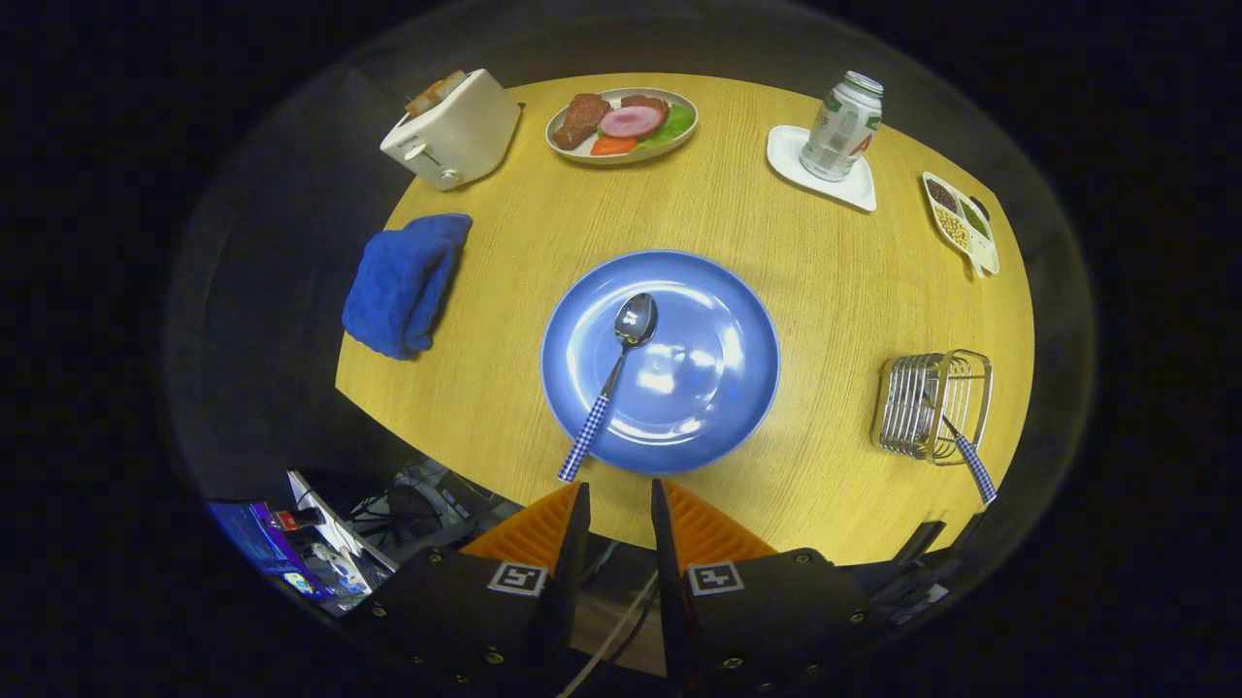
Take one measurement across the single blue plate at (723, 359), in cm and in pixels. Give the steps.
Physical size ≈ 20.6 cm
Opposite edges: (540, 363), (779, 363)
Apparent size = 779 - 540 = 239 px
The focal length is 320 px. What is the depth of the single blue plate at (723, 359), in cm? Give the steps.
Distance from the camera = focal length * physical size / apparent size = 320 * 20.6 / 239 = 27.6 cm
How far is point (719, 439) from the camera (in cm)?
25.0
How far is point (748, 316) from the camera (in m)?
0.261
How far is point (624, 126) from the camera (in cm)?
28.6
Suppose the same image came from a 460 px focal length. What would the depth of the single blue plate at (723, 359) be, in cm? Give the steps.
Distance from the camera = focal length * physical size / apparent size = 460 * 20.6 / 239 = 39.6 cm
